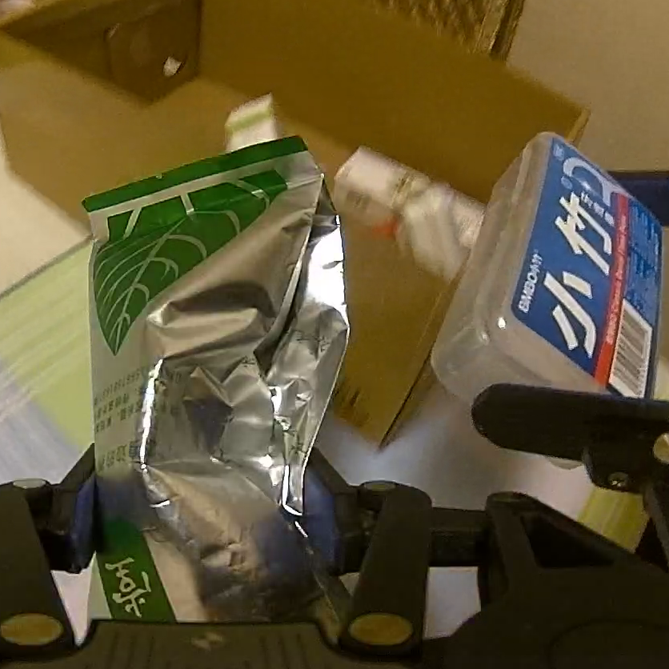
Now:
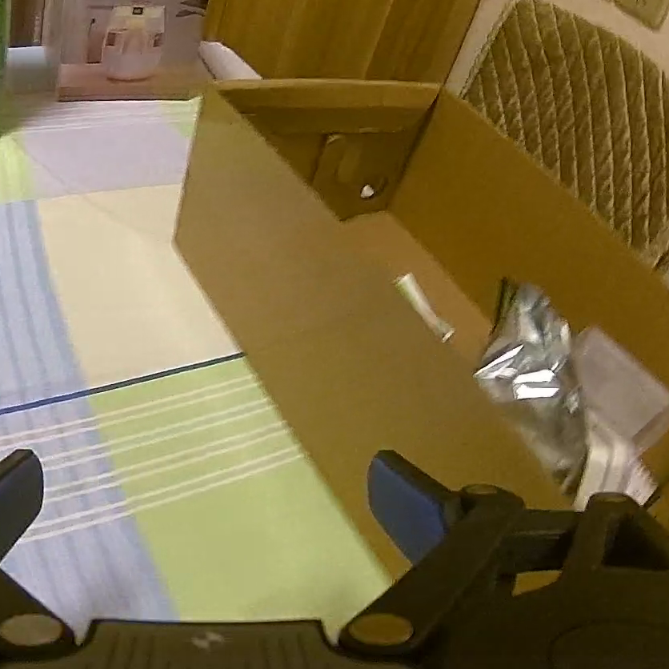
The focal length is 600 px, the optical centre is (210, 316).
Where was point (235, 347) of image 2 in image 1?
[84, 234]
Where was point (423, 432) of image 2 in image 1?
hidden
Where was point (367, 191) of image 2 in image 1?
[171, 66]
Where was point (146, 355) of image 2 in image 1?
[11, 268]
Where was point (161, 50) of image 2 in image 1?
out of view
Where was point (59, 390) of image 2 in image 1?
out of view
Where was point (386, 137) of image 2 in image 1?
[166, 13]
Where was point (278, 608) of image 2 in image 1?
hidden
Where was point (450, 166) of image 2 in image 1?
[235, 15]
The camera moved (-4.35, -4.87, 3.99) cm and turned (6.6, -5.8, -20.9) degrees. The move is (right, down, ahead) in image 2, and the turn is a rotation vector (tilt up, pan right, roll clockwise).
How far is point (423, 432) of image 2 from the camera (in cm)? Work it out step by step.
Same point in image 1: hidden, so can't triangulate
Depth by eye ≈ 23.5 cm
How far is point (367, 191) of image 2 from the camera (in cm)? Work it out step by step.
Same point in image 1: (171, 66)
Lens distortion: too large to triangulate
Depth by eye ≈ 48.2 cm
